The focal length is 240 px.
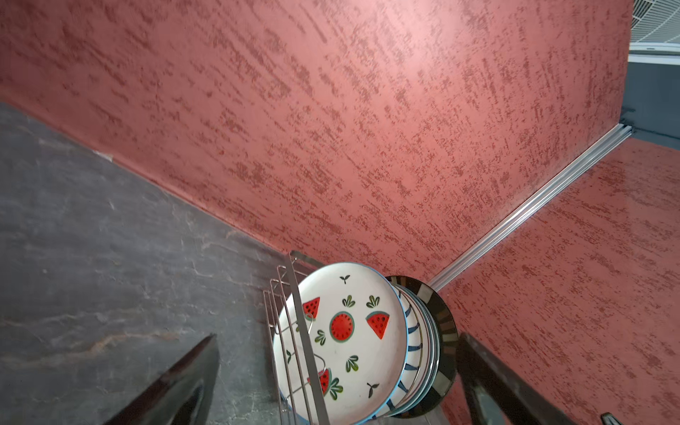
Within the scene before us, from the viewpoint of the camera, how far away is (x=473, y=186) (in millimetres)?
703

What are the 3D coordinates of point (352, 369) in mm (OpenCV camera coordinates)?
(21, 198, 320)

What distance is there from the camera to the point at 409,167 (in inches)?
23.52

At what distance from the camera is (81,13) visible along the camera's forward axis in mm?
324

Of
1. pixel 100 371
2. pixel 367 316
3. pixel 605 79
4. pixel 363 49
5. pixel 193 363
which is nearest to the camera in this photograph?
pixel 193 363

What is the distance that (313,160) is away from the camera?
522 mm

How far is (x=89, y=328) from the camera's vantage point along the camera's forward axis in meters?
0.235

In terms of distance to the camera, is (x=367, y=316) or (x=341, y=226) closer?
(x=367, y=316)

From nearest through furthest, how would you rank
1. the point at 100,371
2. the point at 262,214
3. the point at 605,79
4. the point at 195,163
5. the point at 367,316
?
the point at 100,371
the point at 367,316
the point at 195,163
the point at 262,214
the point at 605,79

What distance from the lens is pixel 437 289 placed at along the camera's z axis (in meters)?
0.915

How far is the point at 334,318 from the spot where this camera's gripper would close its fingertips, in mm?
296

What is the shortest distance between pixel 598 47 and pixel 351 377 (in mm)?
861

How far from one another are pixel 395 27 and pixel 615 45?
1.931 feet

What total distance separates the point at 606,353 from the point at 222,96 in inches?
39.66

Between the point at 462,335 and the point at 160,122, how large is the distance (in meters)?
0.514

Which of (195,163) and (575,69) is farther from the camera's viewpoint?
(575,69)

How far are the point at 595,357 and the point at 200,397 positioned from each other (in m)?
0.895

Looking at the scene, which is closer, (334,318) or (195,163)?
(334,318)

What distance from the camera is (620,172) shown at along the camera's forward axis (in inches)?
28.28

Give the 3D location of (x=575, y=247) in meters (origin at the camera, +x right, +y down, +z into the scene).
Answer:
(0.709, 0.101, 0.709)

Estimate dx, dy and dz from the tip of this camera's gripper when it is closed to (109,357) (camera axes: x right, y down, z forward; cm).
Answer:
(-22.1, 8.3, 13.8)

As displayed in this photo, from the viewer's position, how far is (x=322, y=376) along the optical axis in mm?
327

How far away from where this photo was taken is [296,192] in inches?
21.73

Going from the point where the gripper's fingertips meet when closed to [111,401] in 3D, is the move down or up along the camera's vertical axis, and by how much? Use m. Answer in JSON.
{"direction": "down", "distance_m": 0.110}

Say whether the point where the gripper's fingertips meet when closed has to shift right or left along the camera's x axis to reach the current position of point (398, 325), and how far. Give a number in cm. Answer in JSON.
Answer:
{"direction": "right", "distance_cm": 8.4}

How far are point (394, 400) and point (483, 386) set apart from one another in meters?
0.307

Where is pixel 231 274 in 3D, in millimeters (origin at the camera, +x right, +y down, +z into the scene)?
(-190, 107, 431)
